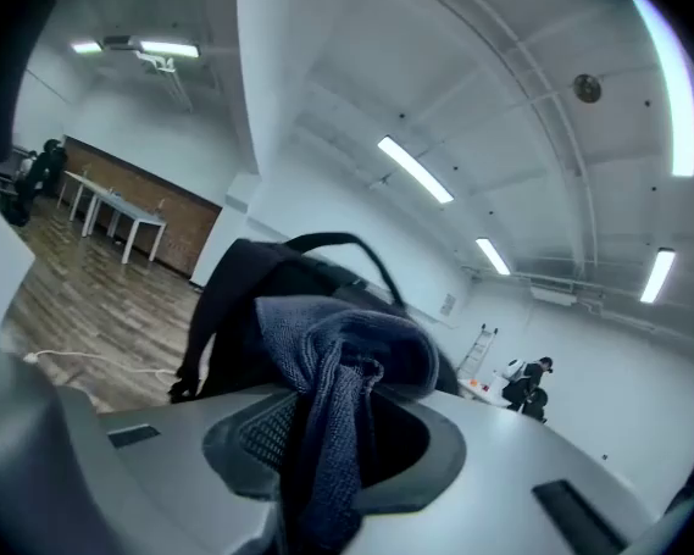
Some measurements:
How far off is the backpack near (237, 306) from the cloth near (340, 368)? about 0.130 metres
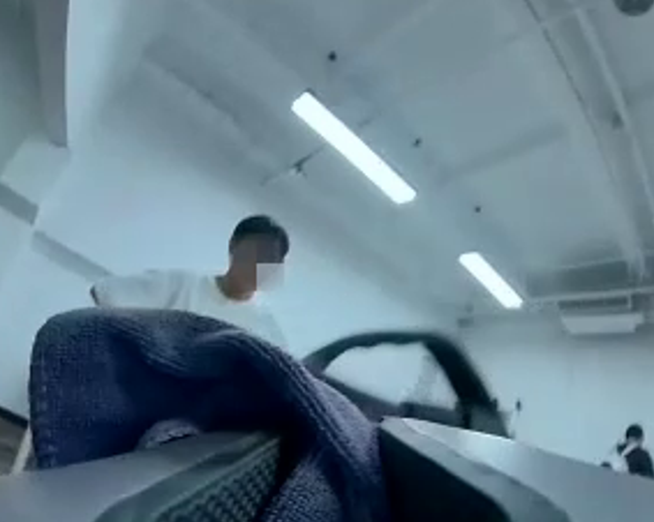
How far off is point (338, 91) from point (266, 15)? about 0.843 metres
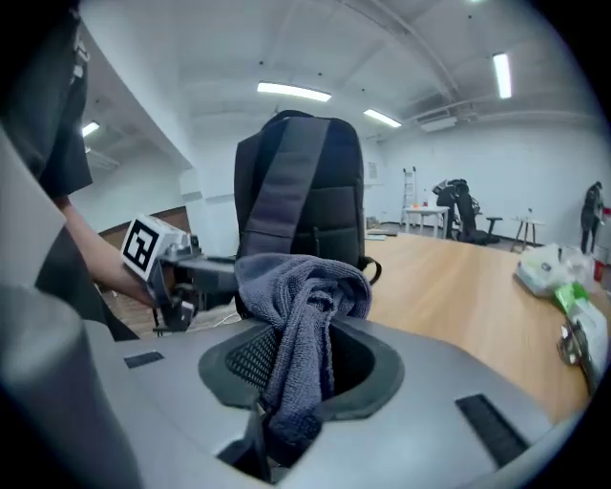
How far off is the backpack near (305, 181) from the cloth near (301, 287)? about 0.200 metres
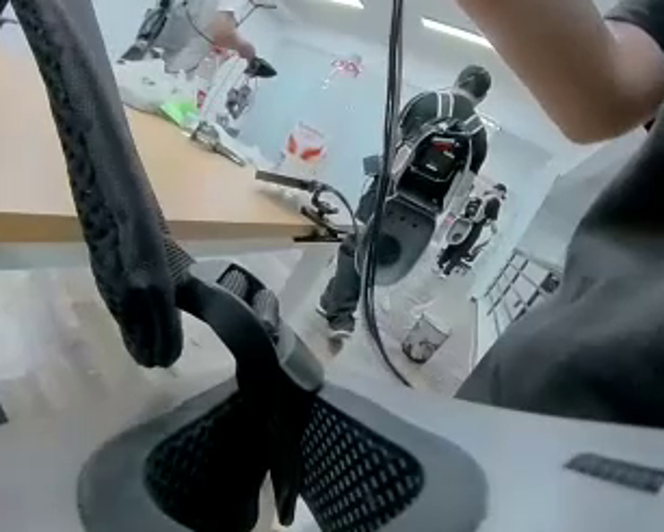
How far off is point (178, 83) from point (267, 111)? about 5.475 metres
